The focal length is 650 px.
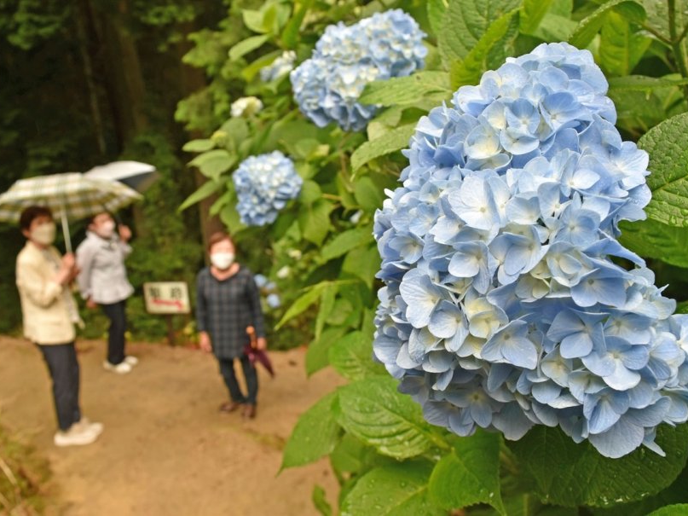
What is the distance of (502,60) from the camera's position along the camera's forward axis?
0.73 m

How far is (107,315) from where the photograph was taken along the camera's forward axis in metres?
5.72

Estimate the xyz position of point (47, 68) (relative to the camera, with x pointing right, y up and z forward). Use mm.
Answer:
(-3406, 2172, 7444)

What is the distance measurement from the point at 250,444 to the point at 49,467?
124 centimetres

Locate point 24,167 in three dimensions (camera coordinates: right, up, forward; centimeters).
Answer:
(-348, 98, 706)

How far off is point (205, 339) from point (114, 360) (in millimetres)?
1850

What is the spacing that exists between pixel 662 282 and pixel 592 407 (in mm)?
418

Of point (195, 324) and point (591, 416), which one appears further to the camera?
point (195, 324)

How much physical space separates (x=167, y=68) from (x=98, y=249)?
7.16 ft

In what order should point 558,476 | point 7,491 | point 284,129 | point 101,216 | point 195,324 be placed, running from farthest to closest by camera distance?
point 195,324 → point 101,216 → point 7,491 → point 284,129 → point 558,476

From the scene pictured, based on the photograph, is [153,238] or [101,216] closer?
[101,216]

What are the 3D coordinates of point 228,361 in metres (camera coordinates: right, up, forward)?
(-0.82, -0.73, 4.58)

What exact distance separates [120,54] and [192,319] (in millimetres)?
2886

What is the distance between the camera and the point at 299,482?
3.74 metres

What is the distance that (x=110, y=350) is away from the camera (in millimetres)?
5907

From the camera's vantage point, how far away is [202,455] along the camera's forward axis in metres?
4.19

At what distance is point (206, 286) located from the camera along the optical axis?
172 inches

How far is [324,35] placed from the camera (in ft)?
4.54

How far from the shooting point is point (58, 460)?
414cm

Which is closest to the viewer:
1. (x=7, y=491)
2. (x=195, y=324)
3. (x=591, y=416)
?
(x=591, y=416)

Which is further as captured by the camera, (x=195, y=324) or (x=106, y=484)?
(x=195, y=324)

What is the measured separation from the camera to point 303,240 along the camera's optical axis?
78.0 inches

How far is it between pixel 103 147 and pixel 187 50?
2.19m
